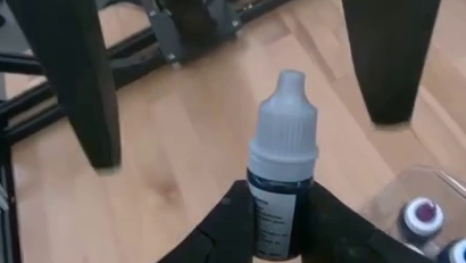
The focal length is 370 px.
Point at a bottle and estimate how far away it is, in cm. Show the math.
Location: (283, 149)
Opposite edges: (271, 260), (293, 71)
Apparent size = √((293 - 271)² + (260 - 71)²) = 190 px
True size ≈ 5.0 cm
Distance from the camera = focal length × true size / apparent size = 370 × 5.0 / 190 = 9.7 cm
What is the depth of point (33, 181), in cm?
53.2
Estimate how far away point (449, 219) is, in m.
0.379
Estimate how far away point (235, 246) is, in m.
0.068
